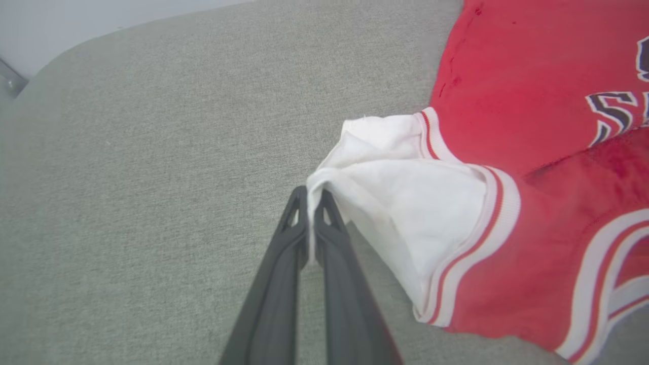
point x=222, y=219 depth:
16.1 cm
point x=425, y=303 camera range:
12.3 cm
point x=137, y=59 camera depth:
27.3 cm
estimated 3D distance, point x=137, y=59 to point x=222, y=219:
24.5 cm
sensor-to-point x=136, y=224 distance:
16.3 cm
